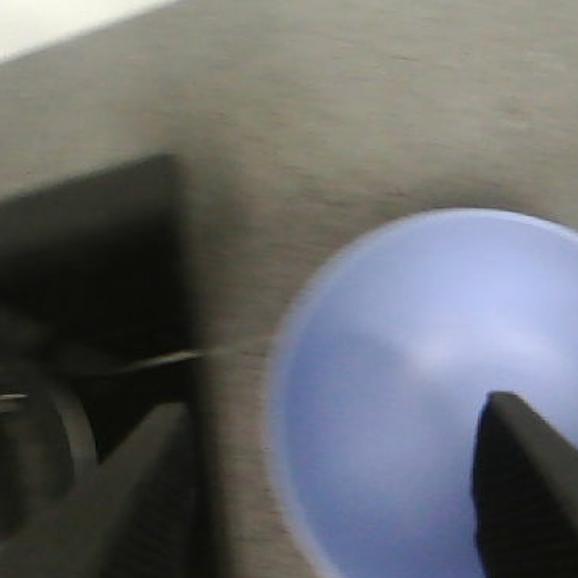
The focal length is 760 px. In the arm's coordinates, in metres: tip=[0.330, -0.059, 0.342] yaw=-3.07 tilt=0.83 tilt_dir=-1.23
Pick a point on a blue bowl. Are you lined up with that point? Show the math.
Blue bowl: pixel (453, 307)
Going straight down, the gripper lands at: (502, 542)
Gap right in the picture ≈ -0.007 m
Gap up in the picture ≈ 0.093 m
Picture right, in the arm's axes = (cos(yaw), sin(yaw)) = (cos(-3.07), sin(-3.07)) = (-0.997, -0.072)
Picture up, in the arm's axes = (-sin(yaw), cos(yaw)) = (0.072, -0.997)
Move = gap right · picture right + gap up · picture up = -0.007 · (-0.997, -0.072) + 0.093 · (0.072, -0.997) = (0.014, -0.092) m
New position = tip + move = (0.330, -0.059) + (0.014, -0.092) = (0.344, -0.151) m
Length of the move = √(0.014² + (-0.092)²) = 0.093 m
Lined up (within 0.02 m)? 0.093 ≥ 0.02, so no
